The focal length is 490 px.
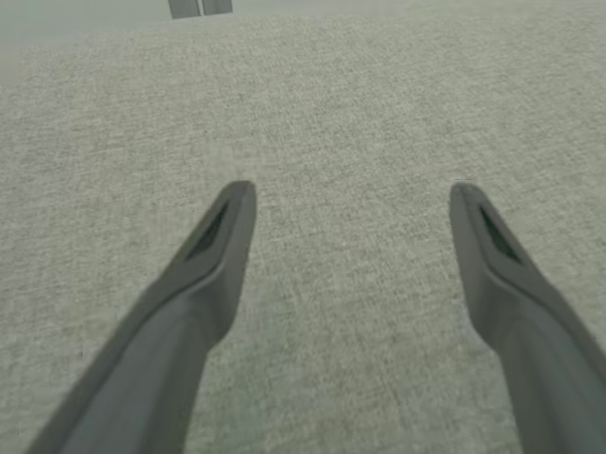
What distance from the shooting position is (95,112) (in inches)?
7.40

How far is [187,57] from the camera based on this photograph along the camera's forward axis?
225mm

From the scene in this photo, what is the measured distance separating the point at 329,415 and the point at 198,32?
20.9 centimetres

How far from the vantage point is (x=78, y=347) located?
0.117 m

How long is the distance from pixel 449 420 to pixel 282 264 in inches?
2.14

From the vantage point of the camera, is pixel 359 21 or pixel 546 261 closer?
pixel 546 261

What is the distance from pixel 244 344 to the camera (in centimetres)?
11.5

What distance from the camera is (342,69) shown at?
0.671 ft

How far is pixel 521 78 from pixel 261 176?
12.0cm

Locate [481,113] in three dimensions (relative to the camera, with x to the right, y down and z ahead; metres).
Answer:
(0.067, -0.042, 0.173)

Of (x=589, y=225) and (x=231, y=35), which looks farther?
(x=231, y=35)

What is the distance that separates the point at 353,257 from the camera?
13.0 cm

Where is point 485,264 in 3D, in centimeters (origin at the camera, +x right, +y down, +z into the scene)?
(3.1, 0.6, 8.2)

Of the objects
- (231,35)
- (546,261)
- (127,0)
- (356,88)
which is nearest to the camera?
(546,261)

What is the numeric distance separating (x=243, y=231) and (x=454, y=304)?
0.188ft

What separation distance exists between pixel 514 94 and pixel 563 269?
89mm

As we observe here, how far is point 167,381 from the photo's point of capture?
7.0cm

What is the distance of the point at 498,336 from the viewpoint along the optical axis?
3.18 inches

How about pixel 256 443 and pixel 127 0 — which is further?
pixel 127 0

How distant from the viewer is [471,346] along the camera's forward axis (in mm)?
111

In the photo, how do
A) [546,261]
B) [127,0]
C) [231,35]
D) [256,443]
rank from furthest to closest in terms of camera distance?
[127,0]
[231,35]
[546,261]
[256,443]

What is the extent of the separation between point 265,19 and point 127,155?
130 millimetres

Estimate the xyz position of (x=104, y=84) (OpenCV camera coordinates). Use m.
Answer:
(-0.085, -0.062, 0.208)
